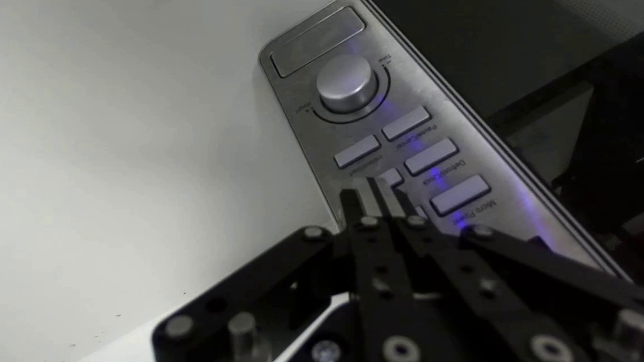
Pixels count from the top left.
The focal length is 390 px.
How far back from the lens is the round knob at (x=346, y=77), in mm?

Maybe 205 mm.

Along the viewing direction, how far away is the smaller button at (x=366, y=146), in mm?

It's 191 mm away.

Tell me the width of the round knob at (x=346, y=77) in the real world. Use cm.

roughly 3.0 cm

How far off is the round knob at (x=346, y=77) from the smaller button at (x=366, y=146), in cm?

Roughly 4.0 cm in a straight line.

